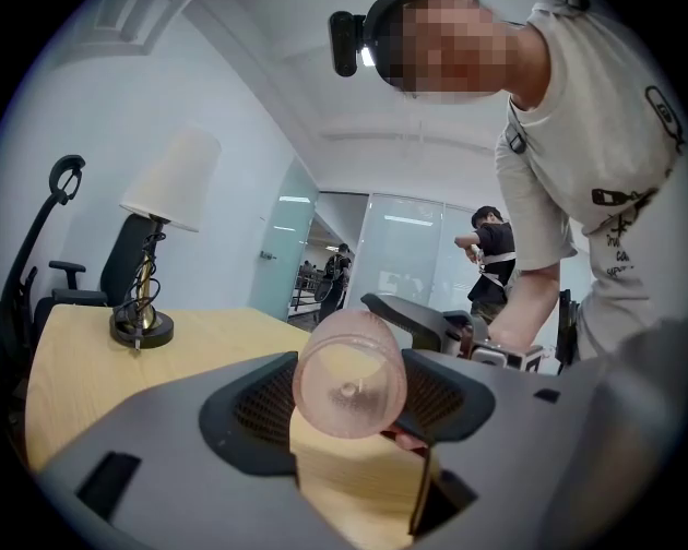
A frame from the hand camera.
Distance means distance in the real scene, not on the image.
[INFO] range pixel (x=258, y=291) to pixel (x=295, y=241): 0.9 m
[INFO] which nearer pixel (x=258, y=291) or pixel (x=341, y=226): Pixel (x=258, y=291)
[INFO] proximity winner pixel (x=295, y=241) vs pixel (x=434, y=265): Pixel (x=434, y=265)
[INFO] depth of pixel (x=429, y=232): 2.1 m
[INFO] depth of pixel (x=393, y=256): 2.2 m
